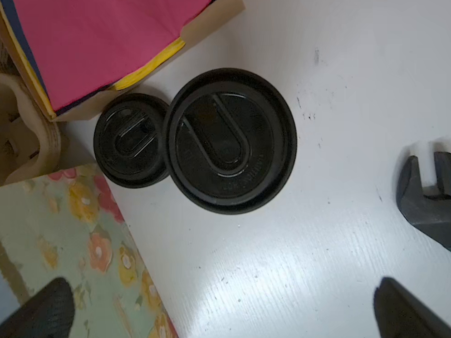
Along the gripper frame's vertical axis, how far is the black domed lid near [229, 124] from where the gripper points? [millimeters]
3 mm up.
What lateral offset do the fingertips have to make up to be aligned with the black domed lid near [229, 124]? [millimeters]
5 mm right.
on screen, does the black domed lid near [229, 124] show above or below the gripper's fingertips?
Above.
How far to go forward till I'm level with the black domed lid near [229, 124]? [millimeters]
107 mm.
